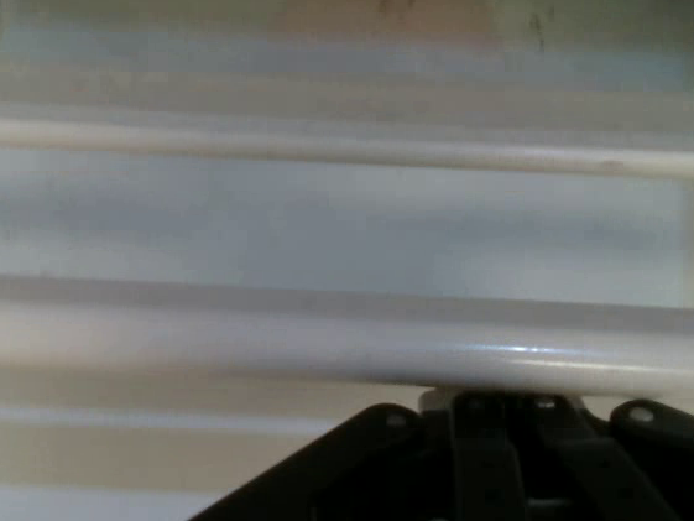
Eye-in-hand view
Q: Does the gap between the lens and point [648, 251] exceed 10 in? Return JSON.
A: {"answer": true}
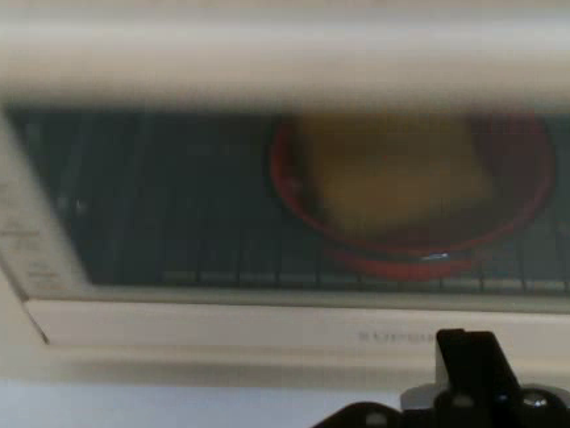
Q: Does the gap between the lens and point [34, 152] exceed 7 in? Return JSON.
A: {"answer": true}
